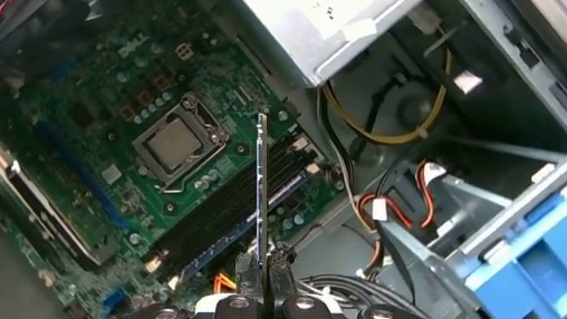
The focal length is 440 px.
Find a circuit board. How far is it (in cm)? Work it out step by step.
Pixel: (136, 133)
Edge pixels: (10, 236), (257, 70)
Size in pixels = sqrt((257 - 10)**2 + (236 - 70)**2) = 298 px
Actual size ~ 24.4 cm
Distance = focal length * actual size / size in pixels = 440 * 24.4 / 298 = 36.0 cm
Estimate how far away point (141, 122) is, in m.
0.358
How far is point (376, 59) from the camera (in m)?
0.369
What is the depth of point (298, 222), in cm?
35.2
